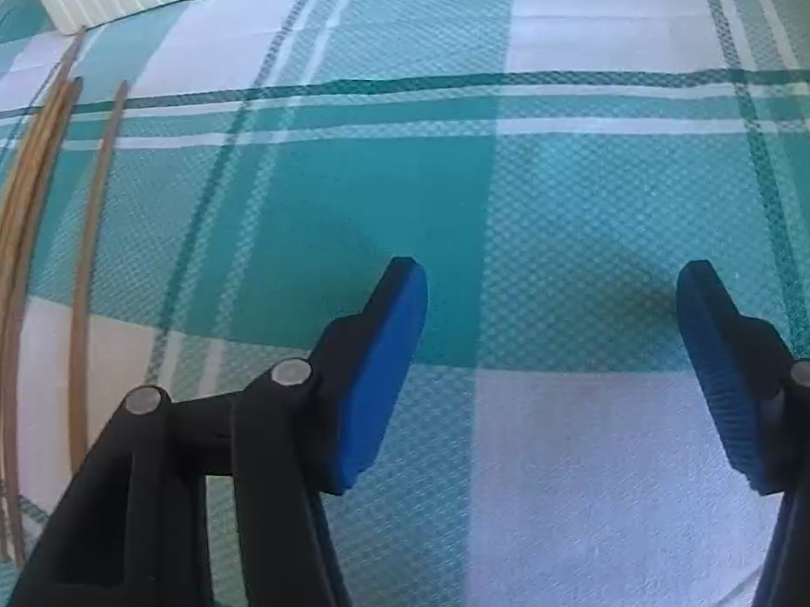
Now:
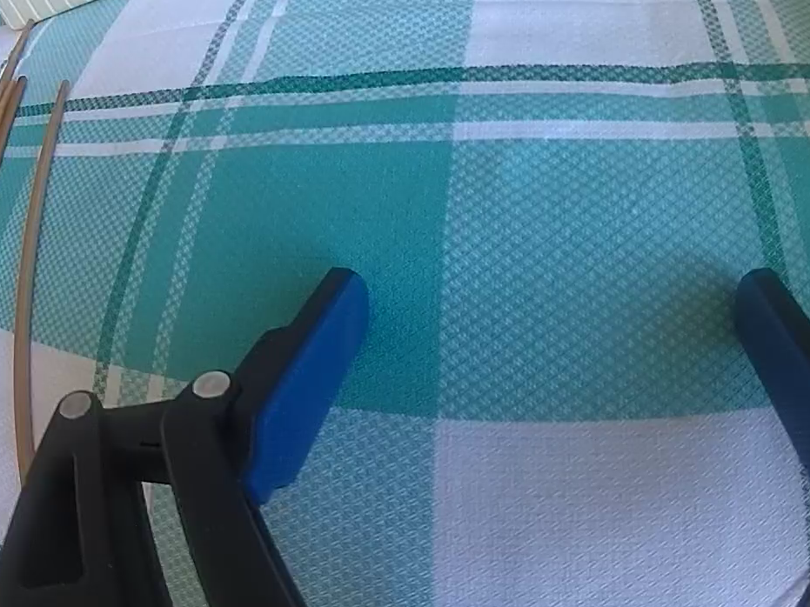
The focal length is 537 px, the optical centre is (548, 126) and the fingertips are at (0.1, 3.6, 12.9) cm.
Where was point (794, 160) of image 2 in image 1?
[796, 152]
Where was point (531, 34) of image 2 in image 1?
[563, 44]
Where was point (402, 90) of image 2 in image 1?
[450, 92]
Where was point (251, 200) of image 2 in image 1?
[312, 186]
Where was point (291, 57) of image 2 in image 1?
[346, 63]
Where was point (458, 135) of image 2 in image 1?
[501, 130]
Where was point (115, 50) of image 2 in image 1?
[174, 54]
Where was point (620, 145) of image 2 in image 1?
[642, 139]
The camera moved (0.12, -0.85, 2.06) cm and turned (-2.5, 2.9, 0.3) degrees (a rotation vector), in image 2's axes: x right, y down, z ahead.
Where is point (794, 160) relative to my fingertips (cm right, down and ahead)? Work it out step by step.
In image 1: (796, 152)
Lens distortion: large, but it has little effect on this depth
Corrected for the turn = (796, 152) rotated by (2.5, -2.9, -0.3) degrees = (764, 127)
Parallax in y = 127 - 160 = -33 px
Pixels from centre = 127 - 126 = 1 px
Depth = (focal length · move down - pixels from centre · move ahead) / parallax = (537 · (-0.85) - 1 · 2.06) / (-33) = (-456.45 - 2.06) / (-33) = -458.51 / (-33) = 13.9 cm
Right of the camera ≈ 6.9 cm
Down from the camera ≈ 1.0 cm
From the fingertips = (right, down, depth) - fingertips = (6.9, 1.0, 13.9) - (0.1, 3.6, 12.9) = (6.8, -2.6, 1.0) cm
If I closed now, would that point be between the fingertips? no
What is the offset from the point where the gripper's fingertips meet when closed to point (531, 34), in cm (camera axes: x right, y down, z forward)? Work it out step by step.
In image 1: (563, 44)
Lens distortion: small
Corrected for the turn = (563, 44) rotated by (2.5, -2.9, -0.3) degrees = (535, 20)
Parallax in y = 20 - 34 = -14 px
Pixels from centre = 20 - 126 = -106 px
Depth = (focal length · move down - pixels from centre · move ahead) / parallax = (537 · (-0.85) - (-106) · 2.06) / (-14) = (-456.45 - (-218.36)) / (-14) = -238.09 / (-14) = 17.0 cm
Right of the camera = (x - centre x) · depth / focal length = (531 - 548) · 17.0 / 537 = -0.5 cm
Down from the camera = (y - centre y) · depth / focal length = (34 - 126) · 17.0 / 537 = -2.9 cm
From the fingertips = (right, down, depth) - fingertips = (-0.5, -2.9, 17.0) - (0.1, 3.6, 12.9) = (-0.6, -6.5, 4.1) cm
If I closed now, would that point be between the fingertips? no
